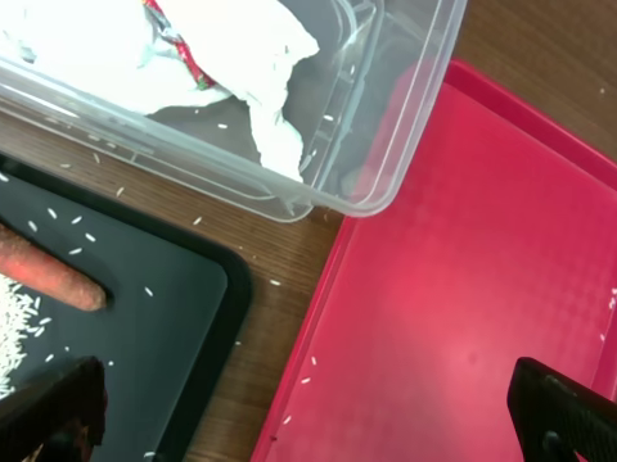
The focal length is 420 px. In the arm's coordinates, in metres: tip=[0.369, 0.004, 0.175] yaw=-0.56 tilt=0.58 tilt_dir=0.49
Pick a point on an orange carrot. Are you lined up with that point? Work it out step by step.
Orange carrot: at (1, 244)
Where the gripper would land: (220, 293)
Error right in the image ≈ -0.114 m
Error up in the image ≈ 0.030 m
Image right, in the arm's axes = (cos(yaw), sin(yaw)) = (cos(-0.56), sin(-0.56)) = (0.847, -0.531)
Image up, in the arm's axes = (-sin(yaw), cos(yaw)) = (0.531, 0.847)
Move = error right × image right + error up × image up = -0.114 × (0.847, -0.531) + 0.030 × (0.531, 0.847) = (-0.081, 0.086) m
New position = tip + move = (0.369, 0.004) + (-0.081, 0.086) = (0.288, 0.090) m
Distance to move = √((-0.081)² + 0.086²) = 0.118 m
Lined up (within 0.02 m)? 0.118 ≥ 0.02, so no
